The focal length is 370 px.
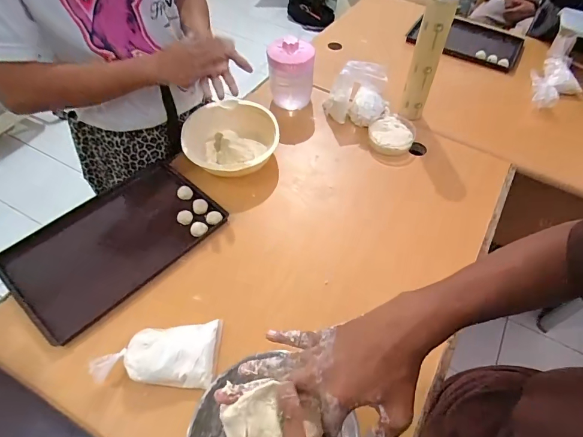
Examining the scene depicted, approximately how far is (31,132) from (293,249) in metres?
1.70

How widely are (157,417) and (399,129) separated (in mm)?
813

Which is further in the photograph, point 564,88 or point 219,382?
point 564,88

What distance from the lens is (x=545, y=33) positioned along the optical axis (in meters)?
1.31

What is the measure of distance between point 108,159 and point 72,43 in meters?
0.26

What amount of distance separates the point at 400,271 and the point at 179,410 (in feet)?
1.75

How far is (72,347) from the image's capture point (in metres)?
0.64

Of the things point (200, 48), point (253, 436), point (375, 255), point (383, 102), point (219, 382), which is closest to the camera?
point (253, 436)

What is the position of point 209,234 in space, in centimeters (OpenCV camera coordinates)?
(-16.5, 3.2, 77.4)

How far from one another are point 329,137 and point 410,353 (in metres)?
0.72

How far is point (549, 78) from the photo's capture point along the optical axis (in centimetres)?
106.8

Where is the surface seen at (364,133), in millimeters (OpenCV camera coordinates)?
(195, -227, 970)

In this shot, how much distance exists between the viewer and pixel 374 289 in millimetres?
845

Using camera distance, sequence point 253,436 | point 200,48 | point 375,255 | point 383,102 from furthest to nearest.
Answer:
1. point 383,102
2. point 375,255
3. point 200,48
4. point 253,436

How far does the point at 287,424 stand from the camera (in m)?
0.30

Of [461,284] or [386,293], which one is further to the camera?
[386,293]

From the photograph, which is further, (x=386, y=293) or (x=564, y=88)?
(x=564, y=88)

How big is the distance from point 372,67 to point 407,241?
0.44m

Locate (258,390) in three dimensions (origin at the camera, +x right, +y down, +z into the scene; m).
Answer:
(-0.027, 0.149, 0.323)

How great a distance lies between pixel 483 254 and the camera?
30.25 inches

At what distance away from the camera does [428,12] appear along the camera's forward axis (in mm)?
832

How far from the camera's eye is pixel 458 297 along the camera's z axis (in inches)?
13.22

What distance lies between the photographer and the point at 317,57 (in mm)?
1263
